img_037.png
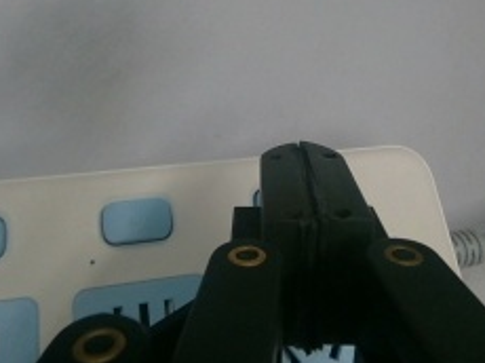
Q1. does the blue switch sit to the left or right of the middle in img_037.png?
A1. Left

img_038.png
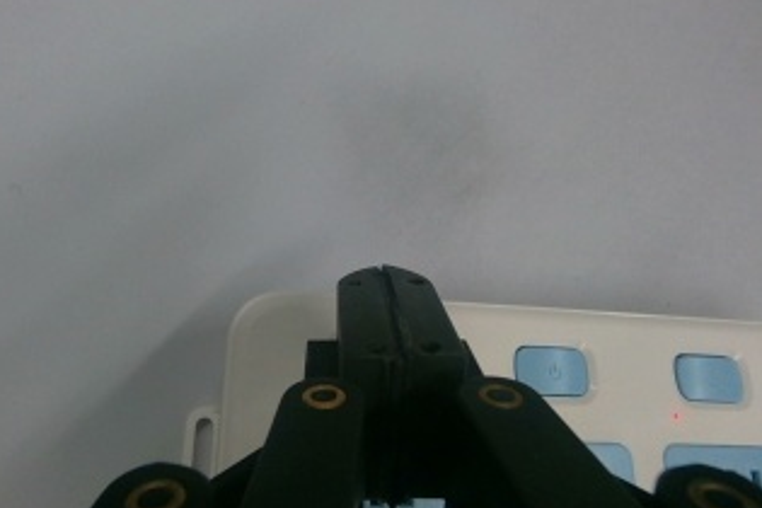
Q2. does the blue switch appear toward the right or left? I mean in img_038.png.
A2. Right

